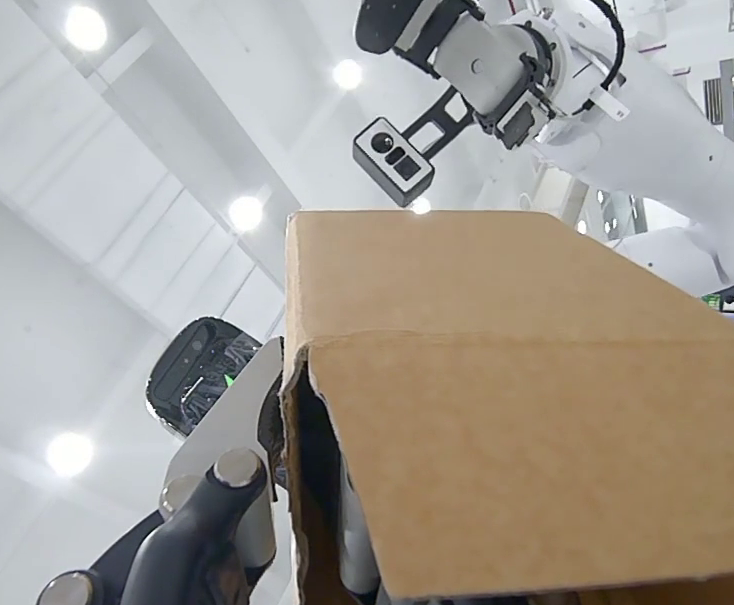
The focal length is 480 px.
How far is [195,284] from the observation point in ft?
11.382

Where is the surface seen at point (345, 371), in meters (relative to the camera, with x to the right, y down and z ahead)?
(-0.004, 0.011, 0.072)

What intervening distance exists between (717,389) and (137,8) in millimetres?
3985

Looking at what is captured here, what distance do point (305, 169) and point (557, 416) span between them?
4749mm

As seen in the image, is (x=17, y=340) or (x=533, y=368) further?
(x=17, y=340)

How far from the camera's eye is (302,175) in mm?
4458

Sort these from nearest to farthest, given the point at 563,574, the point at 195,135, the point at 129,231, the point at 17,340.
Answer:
the point at 563,574 < the point at 17,340 < the point at 129,231 < the point at 195,135

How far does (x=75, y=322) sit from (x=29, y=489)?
1109mm

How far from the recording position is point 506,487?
60mm

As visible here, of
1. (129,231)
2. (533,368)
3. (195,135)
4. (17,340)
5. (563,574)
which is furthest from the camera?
(195,135)

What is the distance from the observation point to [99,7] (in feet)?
10.493

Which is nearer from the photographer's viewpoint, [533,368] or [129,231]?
[533,368]

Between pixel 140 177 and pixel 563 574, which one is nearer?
pixel 563 574

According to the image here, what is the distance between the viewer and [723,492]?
0.062 metres

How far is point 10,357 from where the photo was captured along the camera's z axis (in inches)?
104.40

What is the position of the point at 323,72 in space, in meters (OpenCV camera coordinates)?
(-0.459, -2.184, 4.801)

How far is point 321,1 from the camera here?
4.709 meters

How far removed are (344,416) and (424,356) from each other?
17 millimetres

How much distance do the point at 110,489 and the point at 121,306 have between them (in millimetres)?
1294

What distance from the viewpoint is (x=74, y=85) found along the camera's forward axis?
2.683 meters

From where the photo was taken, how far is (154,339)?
3.378 metres

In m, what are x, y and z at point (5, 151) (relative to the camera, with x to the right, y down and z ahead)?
(-1.889, -0.784, 2.400)

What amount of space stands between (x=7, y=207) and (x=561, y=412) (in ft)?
10.246
